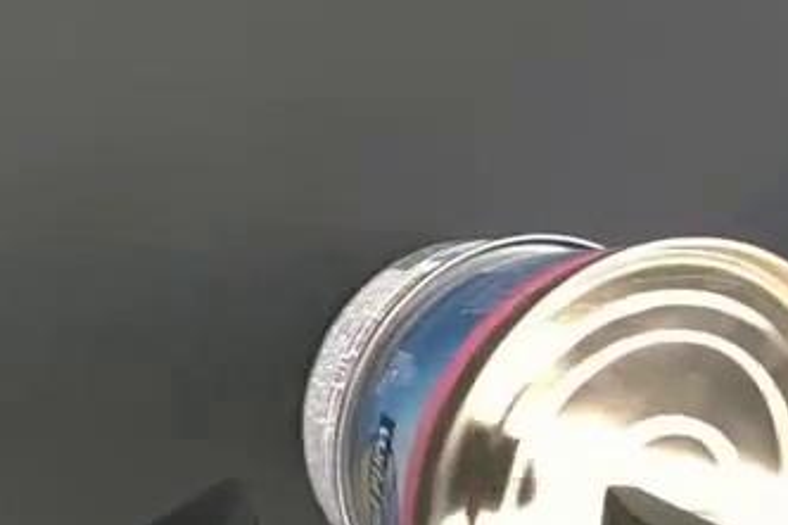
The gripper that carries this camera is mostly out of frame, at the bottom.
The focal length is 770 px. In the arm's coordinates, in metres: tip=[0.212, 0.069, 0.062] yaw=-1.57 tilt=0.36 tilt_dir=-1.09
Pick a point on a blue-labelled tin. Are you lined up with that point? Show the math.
Blue-labelled tin: pixel (385, 454)
Going straight down, the gripper lands at: (436, 499)
Gap right in the image: about -0.001 m
Gap up in the image: about 0.001 m
Image right, in the arm's axes = (cos(yaw), sin(yaw)) = (cos(-1.57), sin(-1.57)) = (0.001, -1.000)
Image up, in the arm's axes = (-sin(yaw), cos(yaw)) = (1.000, 0.001)
Move = gap right * image right + gap up * image up = -0.001 * (0.001, -1.000) + 0.001 * (1.000, 0.001) = (0.001, 0.001) m
Target = tip + move = (0.212, 0.069) + (0.001, 0.001) = (0.213, 0.070) m
Distance to move = sqrt(0.001^2 + 0.001^2) = 0.001 m
Lined up (within 0.02 m)? 0.001 < 0.02, so yes
